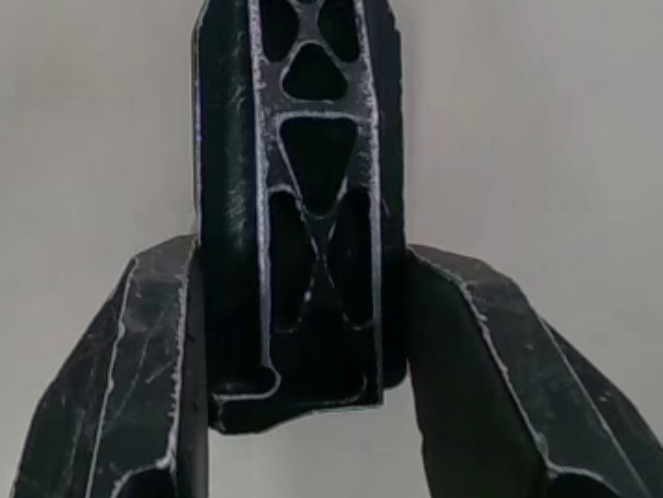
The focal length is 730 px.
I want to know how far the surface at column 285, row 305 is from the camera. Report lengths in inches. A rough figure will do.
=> 3 in
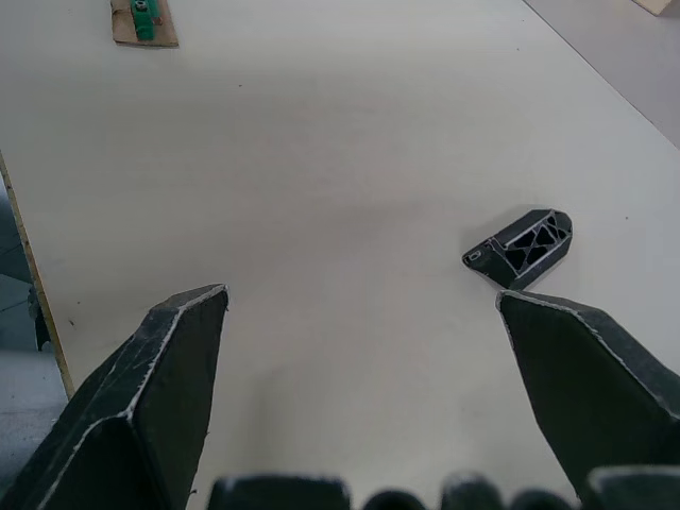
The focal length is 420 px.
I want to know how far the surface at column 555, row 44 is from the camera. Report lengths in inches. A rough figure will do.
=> 13 in
